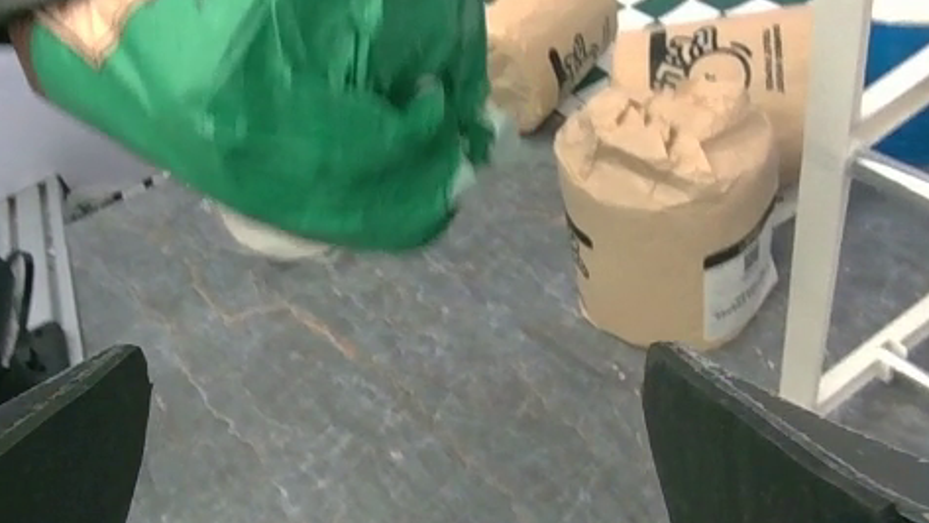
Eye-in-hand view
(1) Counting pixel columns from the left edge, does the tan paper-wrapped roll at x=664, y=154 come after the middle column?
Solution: yes
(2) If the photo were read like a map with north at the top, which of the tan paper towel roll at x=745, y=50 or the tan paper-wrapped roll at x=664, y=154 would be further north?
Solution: the tan paper towel roll
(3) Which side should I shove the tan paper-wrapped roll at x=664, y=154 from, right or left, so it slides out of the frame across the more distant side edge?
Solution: right
